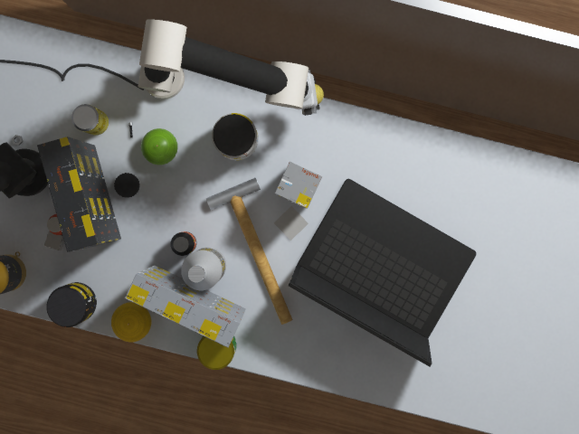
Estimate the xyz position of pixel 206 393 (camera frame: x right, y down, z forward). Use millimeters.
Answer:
(-236, 504, 3328)

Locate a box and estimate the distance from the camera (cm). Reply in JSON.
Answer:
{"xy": [79, 193], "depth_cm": 210.2}

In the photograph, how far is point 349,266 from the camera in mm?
2392

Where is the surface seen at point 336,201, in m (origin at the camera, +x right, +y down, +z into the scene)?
(0.095, -0.032, 2.392)

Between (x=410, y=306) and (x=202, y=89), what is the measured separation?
61.8cm

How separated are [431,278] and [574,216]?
1.062ft

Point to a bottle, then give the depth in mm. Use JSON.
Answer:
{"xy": [204, 268], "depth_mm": 2131}

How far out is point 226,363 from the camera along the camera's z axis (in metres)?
2.297

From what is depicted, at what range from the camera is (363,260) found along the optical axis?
239.2 cm

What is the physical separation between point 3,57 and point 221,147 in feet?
1.683

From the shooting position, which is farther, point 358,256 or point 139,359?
point 139,359

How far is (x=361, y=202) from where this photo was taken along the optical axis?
7.848 feet

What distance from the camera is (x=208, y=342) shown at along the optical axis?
229.7cm

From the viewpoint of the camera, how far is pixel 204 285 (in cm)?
219.4

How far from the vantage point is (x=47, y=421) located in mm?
3329

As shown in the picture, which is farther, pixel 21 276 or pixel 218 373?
pixel 218 373

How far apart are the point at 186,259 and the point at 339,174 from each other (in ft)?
1.290

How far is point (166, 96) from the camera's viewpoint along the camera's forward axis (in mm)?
2368
